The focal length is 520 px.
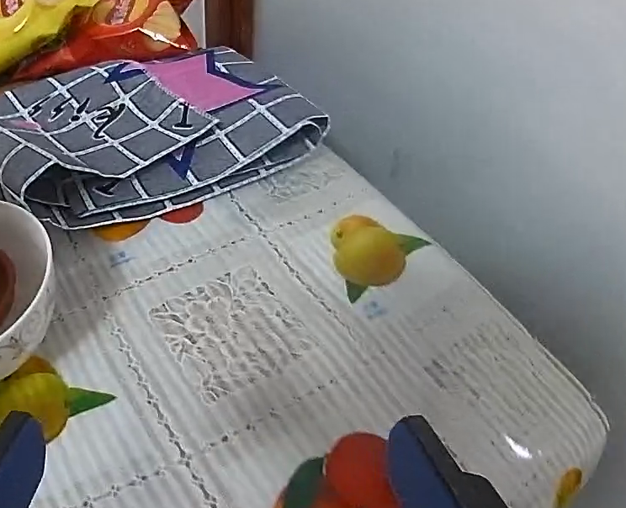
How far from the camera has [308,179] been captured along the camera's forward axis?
0.415 m

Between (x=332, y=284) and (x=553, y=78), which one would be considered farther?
(x=553, y=78)

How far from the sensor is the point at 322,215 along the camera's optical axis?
39.1 cm

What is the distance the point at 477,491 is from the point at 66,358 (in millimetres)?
260

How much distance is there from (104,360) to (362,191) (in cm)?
23.6

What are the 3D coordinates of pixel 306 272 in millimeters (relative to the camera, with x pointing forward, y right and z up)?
(350, -4, -12)

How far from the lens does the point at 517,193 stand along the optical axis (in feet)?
1.485

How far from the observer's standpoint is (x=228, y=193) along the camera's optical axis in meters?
0.392

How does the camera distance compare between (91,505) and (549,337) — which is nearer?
(91,505)

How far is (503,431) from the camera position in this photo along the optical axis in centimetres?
28.5

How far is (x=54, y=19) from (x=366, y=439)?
454 mm

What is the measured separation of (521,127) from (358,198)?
0.541 feet

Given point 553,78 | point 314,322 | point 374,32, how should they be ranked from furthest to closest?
1. point 374,32
2. point 553,78
3. point 314,322

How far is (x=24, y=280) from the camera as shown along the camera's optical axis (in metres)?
0.267

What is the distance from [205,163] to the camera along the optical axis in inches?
15.10

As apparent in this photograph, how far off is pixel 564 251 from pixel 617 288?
0.060m

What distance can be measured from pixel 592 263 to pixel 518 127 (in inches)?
5.23

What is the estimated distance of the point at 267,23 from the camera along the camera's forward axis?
2.163 feet

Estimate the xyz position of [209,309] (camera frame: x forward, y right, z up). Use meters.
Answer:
(0.315, -0.063, -0.035)

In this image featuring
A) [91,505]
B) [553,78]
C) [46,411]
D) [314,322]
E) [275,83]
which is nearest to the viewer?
[91,505]

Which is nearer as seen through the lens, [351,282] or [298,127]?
[351,282]

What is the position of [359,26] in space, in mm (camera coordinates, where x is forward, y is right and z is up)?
(531, 59, 248)

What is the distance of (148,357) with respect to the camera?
286 mm
